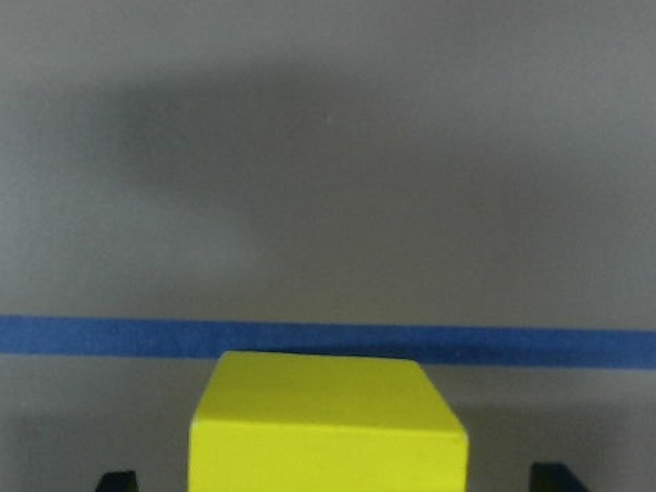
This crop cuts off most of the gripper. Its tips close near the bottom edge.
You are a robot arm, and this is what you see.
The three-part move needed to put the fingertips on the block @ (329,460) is zero centimetres left, three centimetres up and five centimetres back.
